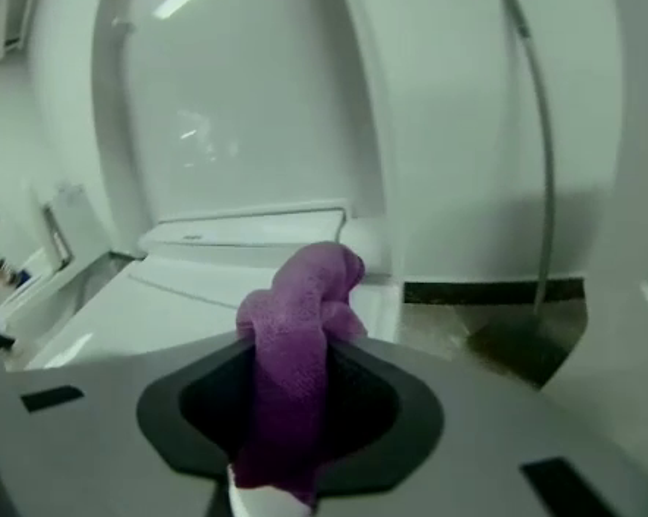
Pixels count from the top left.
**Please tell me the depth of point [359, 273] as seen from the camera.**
12.9 cm

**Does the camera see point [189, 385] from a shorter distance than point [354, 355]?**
yep

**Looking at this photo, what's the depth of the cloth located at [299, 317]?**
9.4 cm

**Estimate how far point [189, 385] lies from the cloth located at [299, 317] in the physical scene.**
5.0 cm

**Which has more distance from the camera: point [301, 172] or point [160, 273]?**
point [160, 273]

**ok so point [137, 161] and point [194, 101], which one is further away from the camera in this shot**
point [137, 161]

